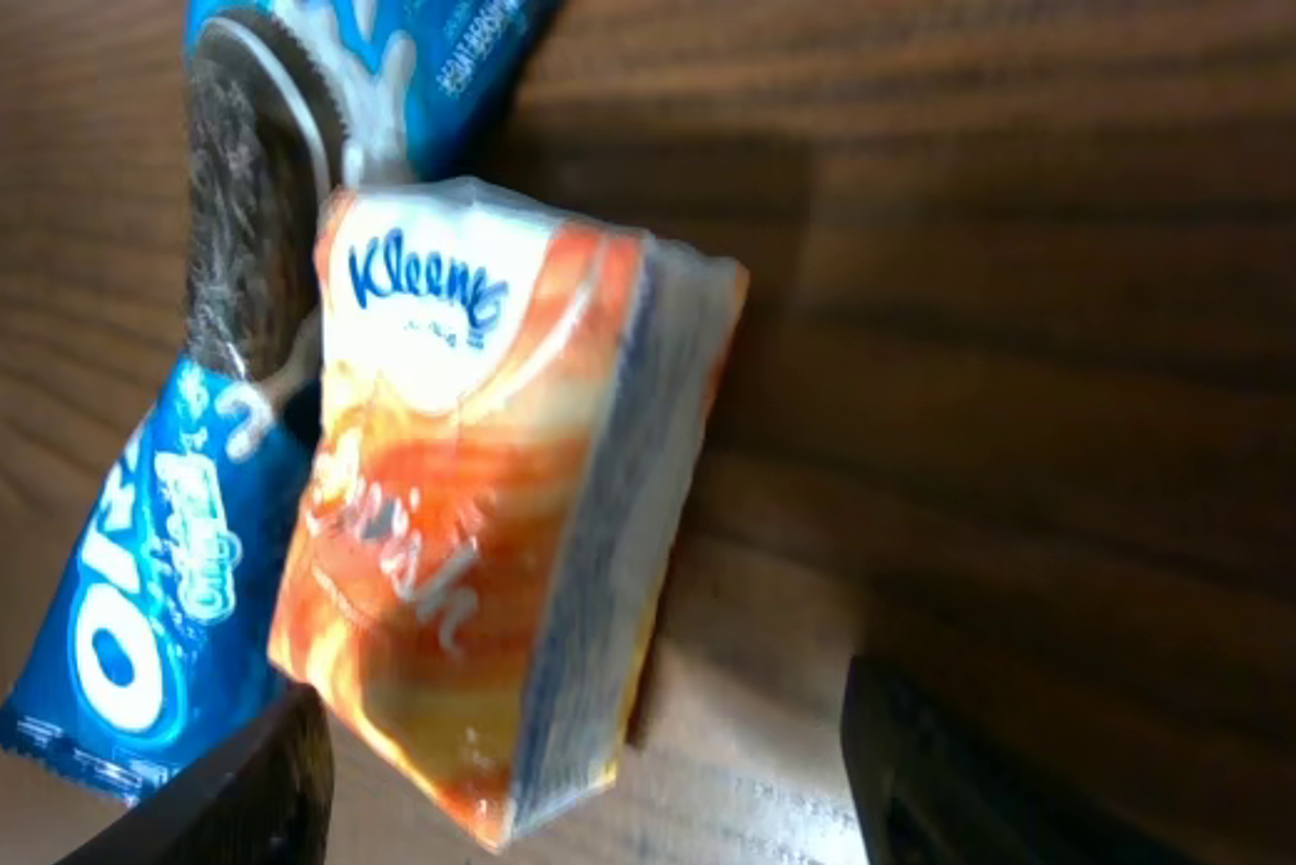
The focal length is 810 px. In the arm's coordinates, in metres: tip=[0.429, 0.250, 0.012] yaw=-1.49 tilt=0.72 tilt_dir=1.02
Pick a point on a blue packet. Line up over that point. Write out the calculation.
Blue packet: pixel (345, 88)
Where the gripper would land: (572, 739)
Offset right in the image ≈ -0.030 m
Offset up in the image ≈ 0.080 m
Image right, in the arm's axes = (cos(yaw), sin(yaw)) = (cos(-1.49), sin(-1.49)) = (0.081, -0.997)
Image up, in the arm's axes = (-sin(yaw), cos(yaw)) = (0.997, 0.081)
Move = offset right · image right + offset up · image up = -0.030 · (0.081, -0.997) + 0.080 · (0.997, 0.081) = (0.077, 0.036) m
Goal = tip + move = (0.429, 0.250) + (0.077, 0.036) = (0.506, 0.286) m
Distance to move = √(0.077² + 0.036²) = 0.085 m
Lined up before moving (within 0.02 m)? 0.085 ≥ 0.02, so no
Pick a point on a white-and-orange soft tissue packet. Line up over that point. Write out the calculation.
White-and-orange soft tissue packet: pixel (529, 325)
Where the gripper would land: (572, 739)
Offset right in the image ≈ 0.002 m
Offset up in the image ≈ 0.048 m
Image right, in the arm's axes = (cos(yaw), sin(yaw)) = (cos(-1.49), sin(-1.49)) = (0.081, -0.997)
Image up, in the arm's axes = (-sin(yaw), cos(yaw)) = (0.997, 0.081)
Move = offset right · image right + offset up · image up = 0.002 · (0.081, -0.997) + 0.048 · (0.997, 0.081) = (0.048, 0.002) m
Goal = tip + move = (0.429, 0.250) + (0.048, 0.002) = (0.477, 0.252) m
Distance to move = √(0.048² + 0.002²) = 0.048 m
Lined up before moving (within 0.02 m)? 0.048 ≥ 0.02, so no
